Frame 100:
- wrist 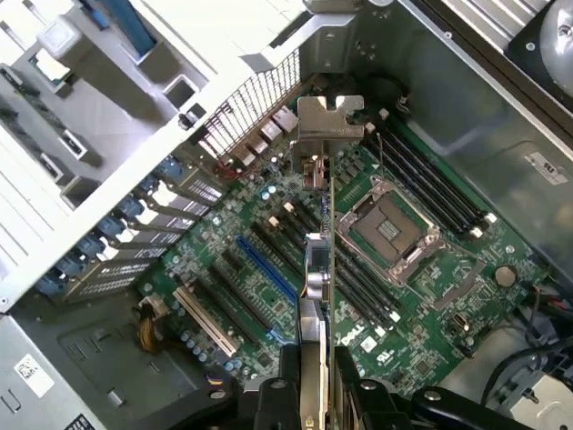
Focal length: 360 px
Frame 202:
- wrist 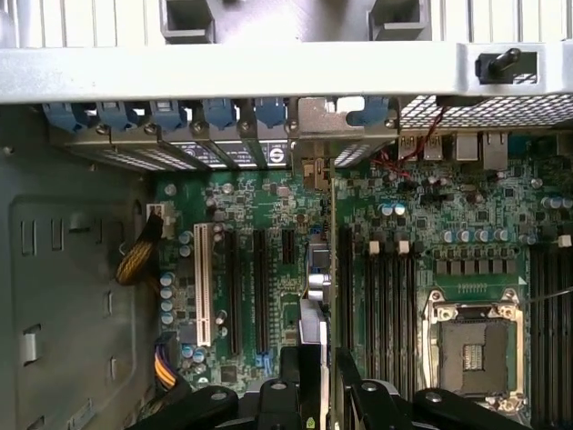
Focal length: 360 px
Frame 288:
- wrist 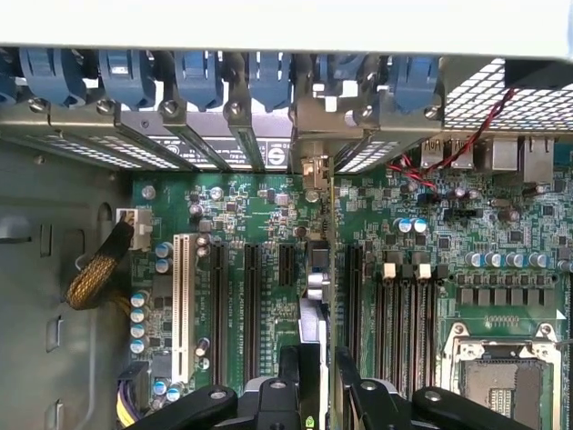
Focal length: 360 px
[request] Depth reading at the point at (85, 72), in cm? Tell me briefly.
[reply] About 10.5 centimeters.
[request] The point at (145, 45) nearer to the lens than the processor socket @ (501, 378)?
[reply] yep
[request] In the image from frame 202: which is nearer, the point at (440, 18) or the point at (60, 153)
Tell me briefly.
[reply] The point at (60, 153), I think.
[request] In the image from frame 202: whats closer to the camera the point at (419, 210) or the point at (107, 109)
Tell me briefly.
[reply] The point at (107, 109) is closer to the camera.
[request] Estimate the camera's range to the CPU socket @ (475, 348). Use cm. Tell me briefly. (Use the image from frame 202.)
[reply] Approximately 26.3 centimeters.
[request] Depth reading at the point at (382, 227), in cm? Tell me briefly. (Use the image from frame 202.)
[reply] It's about 26.4 centimeters away.
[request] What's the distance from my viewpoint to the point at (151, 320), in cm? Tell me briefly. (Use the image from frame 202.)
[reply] Somewhere near 25.7 centimeters.
